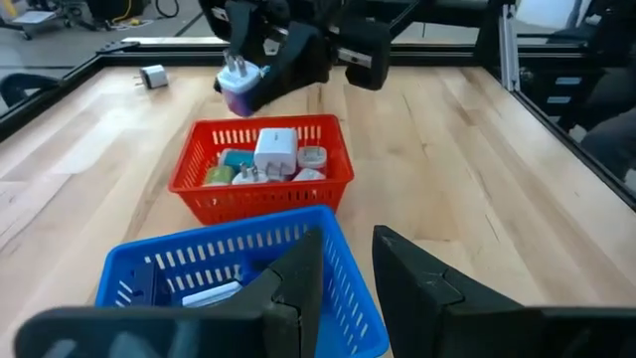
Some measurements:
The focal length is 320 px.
1. Does the TCP fall short of the adapter located at 239,82 after 7 cm along its heading?
1) No
2) Yes
2) Yes
2. Would the hand remain short of the red basket located at 200,189 following a 7 cm forward move along its axis?
1) Yes
2) No
1) Yes
3. How far must I translate sideways so my jaws align with the red basket located at 200,189?
1) left: 11.0 cm
2) right: 11.0 cm
1) left: 11.0 cm
4. Hey, is the hand aimed at the adapter located at 239,82 to within about 4 cm?
1) Yes
2) No
2) No
